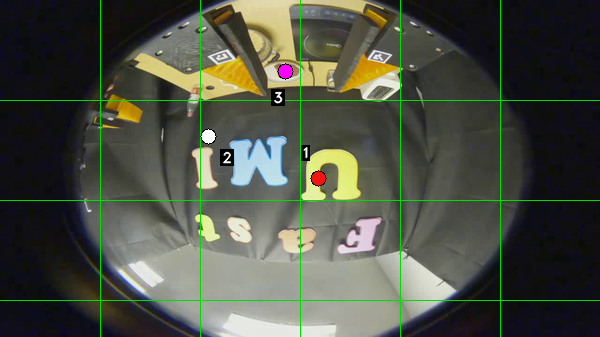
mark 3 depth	23.4 inches.
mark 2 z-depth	34.2 inches.
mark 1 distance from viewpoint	33.0 inches.
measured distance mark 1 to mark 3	26.5 inches.
